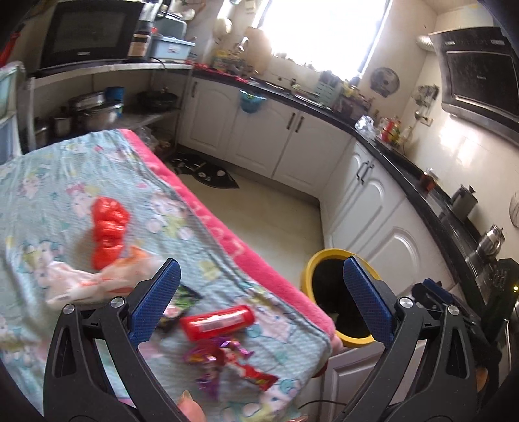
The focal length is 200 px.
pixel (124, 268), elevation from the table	4.8 centimeters
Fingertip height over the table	16.3 centimeters
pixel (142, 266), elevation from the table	5.7 centimeters
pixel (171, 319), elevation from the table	1.6 centimeters
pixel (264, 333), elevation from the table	0.0 centimeters
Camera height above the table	26.4 centimeters
